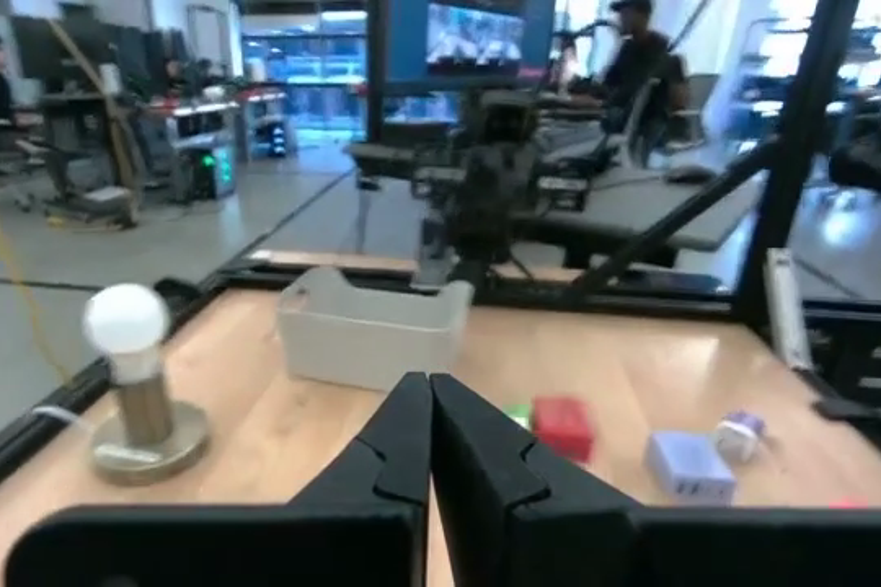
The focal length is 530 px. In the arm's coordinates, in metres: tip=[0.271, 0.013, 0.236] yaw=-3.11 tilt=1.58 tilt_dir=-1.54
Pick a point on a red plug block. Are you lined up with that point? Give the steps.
Red plug block: at (562, 429)
Going straight down, the gripper lands: below the picture
Gap right in the picture ≈ 0.148 m
Gap up in the picture ≈ 0.287 m
Picture right, in the arm's axes = (cos(yaw), sin(yaw)) = (cos(-3.11), sin(-3.11)) = (-1.000, -0.032)
Picture up, in the arm's axes = (-sin(yaw), cos(yaw)) = (0.032, -1.000)
Move = gap right × picture right + gap up × picture up = 0.148 × (-1.000, -0.032) + 0.287 × (0.032, -1.000) = (-0.139, -0.292) m
Target = tip + move = (0.271, 0.013) + (-0.139, -0.292) = (0.132, -0.279) m
Distance to move = √((-0.139)² + (-0.292)²) = 0.323 m
Lined up (within 0.02 m)? 0.323 ≥ 0.02, so no
